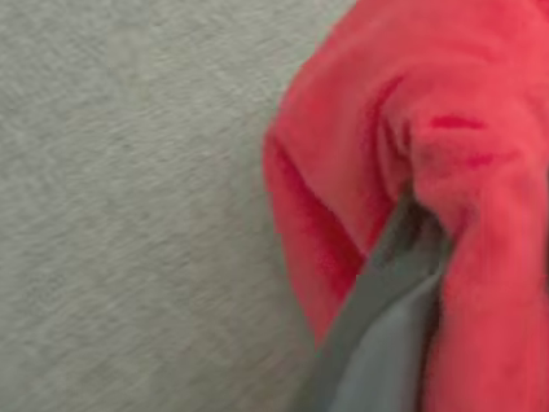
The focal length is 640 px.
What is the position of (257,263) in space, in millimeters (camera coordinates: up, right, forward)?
(-15, -4, 176)

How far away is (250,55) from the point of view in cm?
20.8

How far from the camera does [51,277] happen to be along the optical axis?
168 mm

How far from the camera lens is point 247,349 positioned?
0.166 metres

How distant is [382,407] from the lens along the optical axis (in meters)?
0.065

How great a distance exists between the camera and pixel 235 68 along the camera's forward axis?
0.671ft

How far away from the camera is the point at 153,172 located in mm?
184

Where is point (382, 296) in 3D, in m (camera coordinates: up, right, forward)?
(-0.010, 0.012, 0.074)

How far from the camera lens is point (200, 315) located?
0.552 feet

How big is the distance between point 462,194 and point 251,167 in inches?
4.68

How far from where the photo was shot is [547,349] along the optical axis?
0.068 metres

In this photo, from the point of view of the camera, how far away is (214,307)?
0.170m

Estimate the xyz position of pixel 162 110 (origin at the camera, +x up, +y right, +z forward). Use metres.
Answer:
(0.027, -0.030, 0.193)

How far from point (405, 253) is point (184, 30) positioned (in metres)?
0.149

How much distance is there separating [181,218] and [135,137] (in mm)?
27
